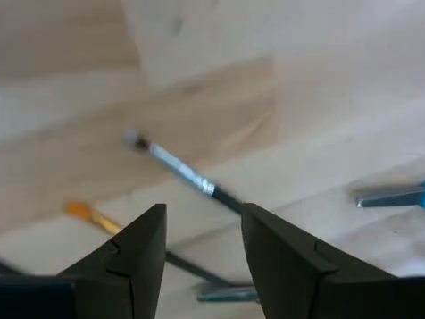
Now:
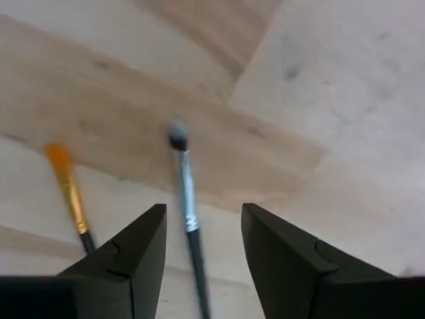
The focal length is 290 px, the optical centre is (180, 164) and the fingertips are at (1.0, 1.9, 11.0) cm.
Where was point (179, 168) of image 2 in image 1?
[160, 160]
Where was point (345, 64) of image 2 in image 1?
out of view
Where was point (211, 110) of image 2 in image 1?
[143, 102]
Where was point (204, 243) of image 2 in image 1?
[234, 194]
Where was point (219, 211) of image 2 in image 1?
[222, 165]
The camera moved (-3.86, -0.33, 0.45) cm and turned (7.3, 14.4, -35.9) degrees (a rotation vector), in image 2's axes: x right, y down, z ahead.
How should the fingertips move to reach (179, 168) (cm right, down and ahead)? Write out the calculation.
Same point in image 1: (160, 160)
Lens distortion: small
Without the rotation = (160, 160) rotated by (-7.3, -14.4, 35.9) degrees = (84, 161)
Parallax in x = 84 - 179 = -95 px
Pixels from centre = 84 - 180 = -96 px
Depth = (focal length * move right - pixels from centre * move ahead) / parallax = (290 * (-3.86) - (-96) * 0.45) / (-95) = (-1119.4 - (-43.2)) / (-95) = -1076.2 / (-95) = 11.3 cm
Right of the camera = (x - centre x) * depth / focal length = (179 - 180) * 11.3 / 290 = 0.0 cm
Down from the camera = (y - centre y) * depth / focal length = (168 - 164) * 11.3 / 290 = 0.2 cm
Offset = (right, down, depth) - fingertips = (0.0, 0.2, 11.3) - (1.0, 1.9, 11.0) = (-1.0, -1.7, 0.3) cm
Between the fingers? maybe
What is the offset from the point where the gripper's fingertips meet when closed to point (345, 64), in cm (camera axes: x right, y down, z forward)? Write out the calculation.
Same point in image 1: out of view, so can't triangulate
Depth by eye ~ 9.7 cm
Right of the camera = (x - centre x) * depth / focal length = (345 - 180) * 9.7 / 290 = 5.5 cm
Down from the camera = (y - centre y) * depth / focal length = (64 - 164) * 9.7 / 290 = -3.3 cm
Offset = (right, down, depth) - fingertips = (5.5, -3.3, 9.7) - (1.0, 1.9, 11.0) = (4.5, -5.2, -1.3) cm
Between the fingers? no
